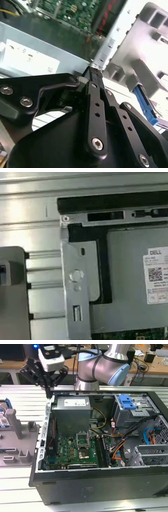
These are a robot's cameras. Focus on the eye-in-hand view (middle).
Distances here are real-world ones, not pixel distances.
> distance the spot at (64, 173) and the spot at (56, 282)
distance from the spot at (64, 173) to the spot at (56, 282) is roughly 144 millimeters
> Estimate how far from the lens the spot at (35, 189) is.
Looking through the camera, the spot at (35, 189) is about 382 millimeters away.
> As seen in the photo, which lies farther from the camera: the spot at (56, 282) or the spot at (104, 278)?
Of the spot at (56, 282) and the spot at (104, 278), the one with the larger depth is the spot at (56, 282).
